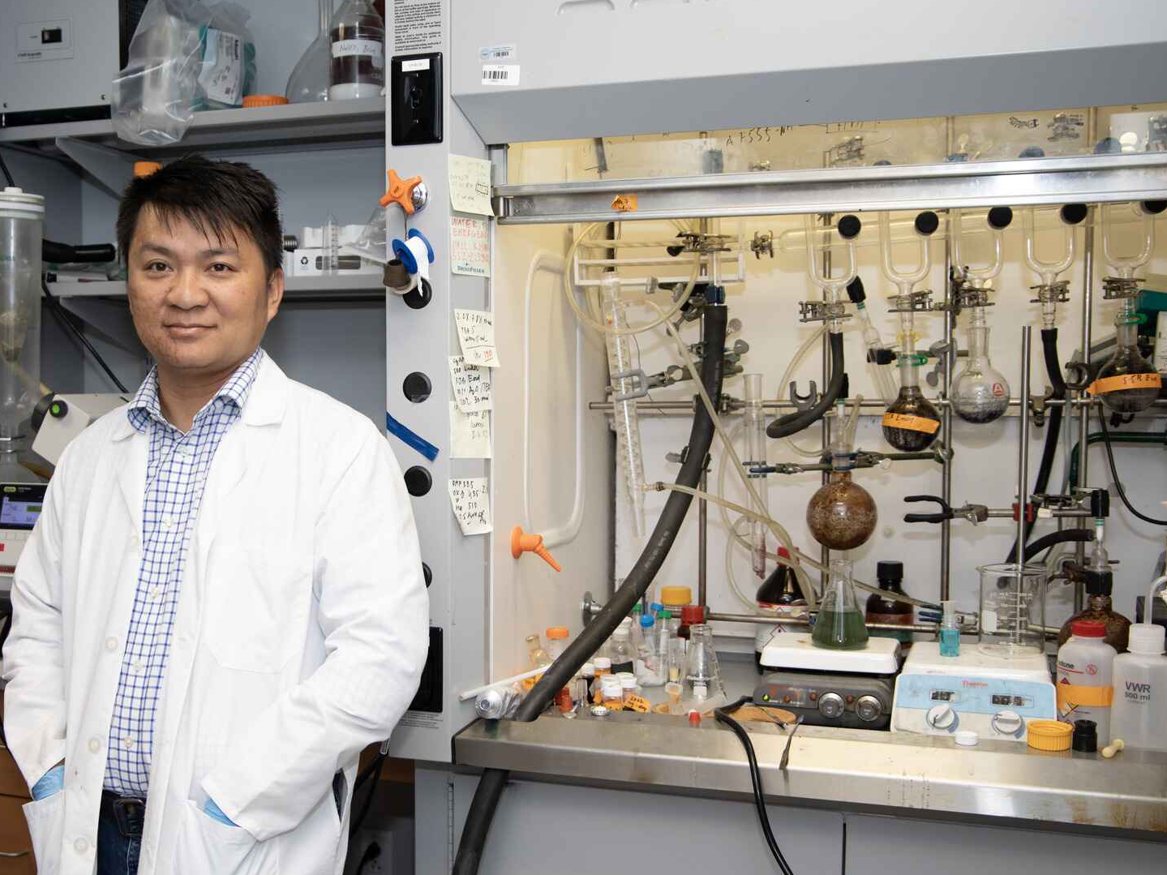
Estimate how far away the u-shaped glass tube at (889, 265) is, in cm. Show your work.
Endpoints: (912, 217), (910, 294)
Physical size ≈ 14.5 cm
Size in the image = √((912 − 910)² + (294 − 217)²) = 77 px
Focal length ≈ 1130 px
Distance from the camera = focal length × physical size ÷ size in the image = 1130 × 14.5 ÷ 77 = 212.8 cm
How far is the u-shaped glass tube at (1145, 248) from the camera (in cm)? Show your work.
Endpoints: (1132, 206), (1132, 277)
Physical size ≈ 13.0 cm
Size in the image = 277 − 206 = 71 px
Distance from the camera = focal length × physical size ÷ size in the image = 1130 × 13.0 ÷ 71 = 206.9 cm
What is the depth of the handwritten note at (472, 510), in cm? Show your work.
Endpoints: (470, 477), (470, 536)
Physical size ≈ 9.3 cm
Size in the image = 536 − 477 = 59 px
Distance from the camera = focal length × physical size ÷ size in the image = 1130 × 9.3 ÷ 59 = 178.1 cm
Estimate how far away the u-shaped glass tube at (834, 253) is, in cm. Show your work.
Endpoints: (830, 214), (830, 302)
Physical size ≈ 16.9 cm
Size in the image = 302 − 214 = 88 px
Distance from the camera = focal length × physical size ÷ size in the image = 1130 × 16.9 ÷ 88 = 217.0 cm
